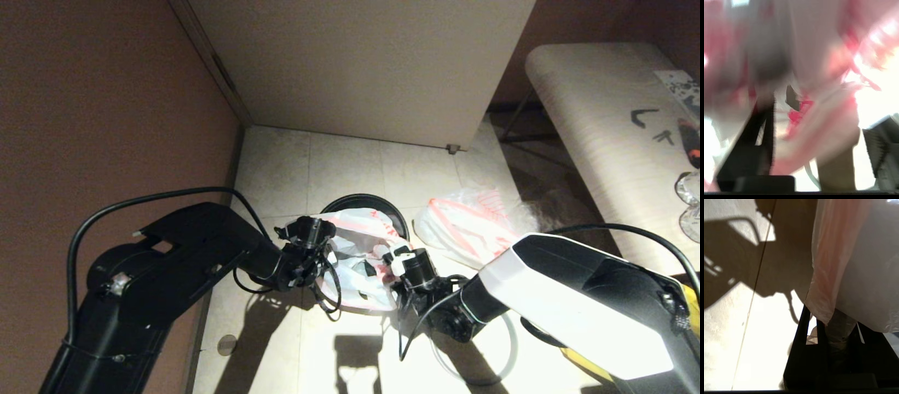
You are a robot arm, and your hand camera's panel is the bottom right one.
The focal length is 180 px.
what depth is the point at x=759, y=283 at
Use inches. That's 13.5 in.
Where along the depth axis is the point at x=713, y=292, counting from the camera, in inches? Somewhere near 13.7 in.
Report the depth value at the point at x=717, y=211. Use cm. It's roughly 30.8 cm from the lens.
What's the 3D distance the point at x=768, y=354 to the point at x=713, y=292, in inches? My estimate is 6.7 in.
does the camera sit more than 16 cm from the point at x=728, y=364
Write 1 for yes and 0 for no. 1
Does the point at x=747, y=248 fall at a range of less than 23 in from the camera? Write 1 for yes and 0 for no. 1
